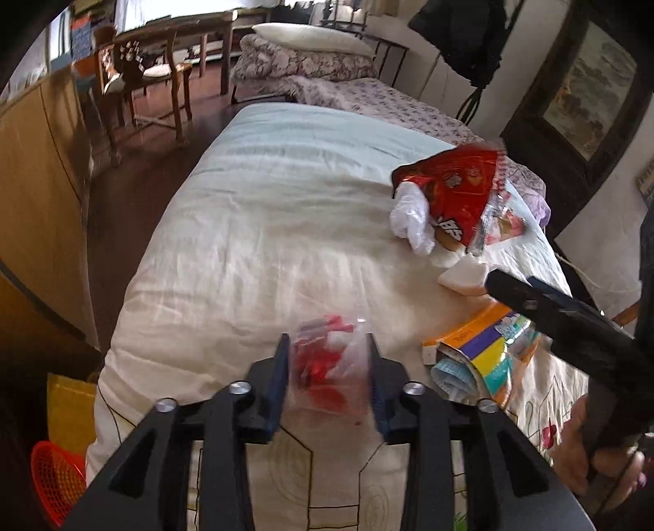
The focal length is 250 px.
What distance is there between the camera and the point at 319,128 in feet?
0.882

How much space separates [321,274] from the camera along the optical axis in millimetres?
160

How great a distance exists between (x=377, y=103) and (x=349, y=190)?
3.829 ft

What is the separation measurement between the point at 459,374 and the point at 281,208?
0.544 ft

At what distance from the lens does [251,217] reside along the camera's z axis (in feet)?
0.572

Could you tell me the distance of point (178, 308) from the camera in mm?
129

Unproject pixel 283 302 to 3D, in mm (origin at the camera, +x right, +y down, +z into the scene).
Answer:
(-26, 15, 145)

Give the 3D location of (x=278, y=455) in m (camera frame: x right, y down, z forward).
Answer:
(-0.025, 0.089, 0.100)

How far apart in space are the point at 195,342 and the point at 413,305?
138 mm

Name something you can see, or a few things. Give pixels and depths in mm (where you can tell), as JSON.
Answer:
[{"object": "clear wrapper", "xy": [327, 368]}, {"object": "bed", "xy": [254, 229], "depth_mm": 169}]

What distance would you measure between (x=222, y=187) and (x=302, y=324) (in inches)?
5.38

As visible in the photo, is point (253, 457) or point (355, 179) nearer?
point (253, 457)

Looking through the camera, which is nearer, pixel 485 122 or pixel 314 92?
pixel 314 92

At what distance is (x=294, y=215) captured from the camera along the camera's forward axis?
0.183 m

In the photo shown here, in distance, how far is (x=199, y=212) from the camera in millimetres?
169

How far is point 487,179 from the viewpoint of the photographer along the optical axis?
5.79 inches

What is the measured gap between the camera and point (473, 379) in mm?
114

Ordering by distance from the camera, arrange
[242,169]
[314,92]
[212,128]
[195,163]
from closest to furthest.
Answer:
[242,169]
[314,92]
[195,163]
[212,128]
